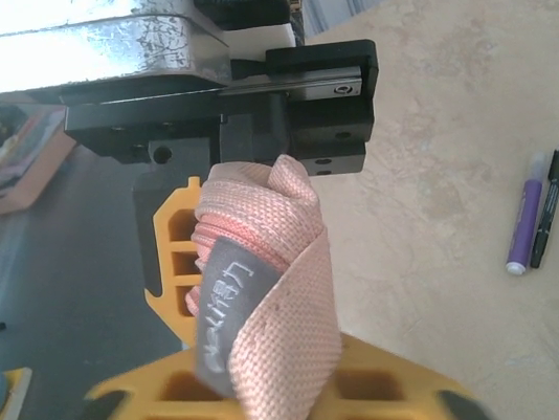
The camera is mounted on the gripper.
- point (550, 356) vs the purple pen closest: point (550, 356)
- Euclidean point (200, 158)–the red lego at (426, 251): not in frame
- depth at the grey label: 64 millimeters
- folded pink strap in frame: true
- pixel of the thin black pen: (551, 205)
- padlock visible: false
